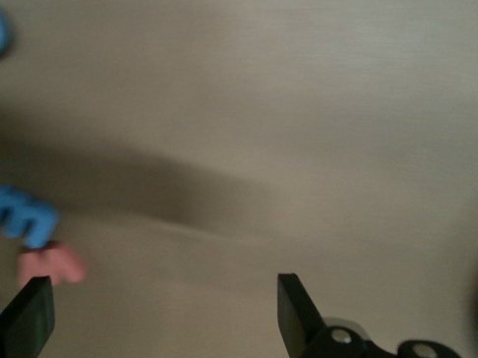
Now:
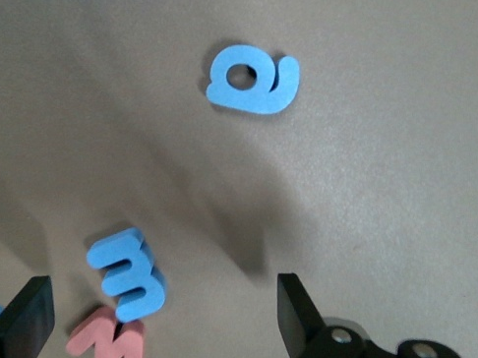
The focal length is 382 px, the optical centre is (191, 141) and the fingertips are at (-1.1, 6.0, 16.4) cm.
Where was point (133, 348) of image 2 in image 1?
[67, 262]
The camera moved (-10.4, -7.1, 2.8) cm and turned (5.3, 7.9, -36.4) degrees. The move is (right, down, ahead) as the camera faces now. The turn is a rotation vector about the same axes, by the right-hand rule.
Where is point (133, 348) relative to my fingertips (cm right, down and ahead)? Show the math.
Same point in image 1: (67, 262)
Lens distortion: small
Corrected for the turn = (67, 262) rotated by (-5.3, -7.9, 36.4) degrees = (-60, 184)
Disparity in x = -60 - 133 = -193 px
Pixels from centre = -60 - 191 = -251 px
Depth = (focal length * move right - pixels from centre * move ahead) / disparity = (382 * (-10.4) - (-251) * 2.8) / (-193) = (-3972.8 - (-702.8)) / (-193) = -3270 / (-193) = 16.9 cm
Right of the camera = (x - centre x) * depth / focal length = (133 - 191) * 16.9 / 382 = -2.6 cm
Down from the camera = (y - centre y) * depth / focal length = (348 - 141) * 16.9 / 382 = 9.2 cm
From the fingertips = (right, down, depth) - fingertips = (-2.6, 9.2, 16.9) - (-1.1, 6.0, 16.4) = (-1.5, 3.2, 0.5) cm
Between the fingers? no
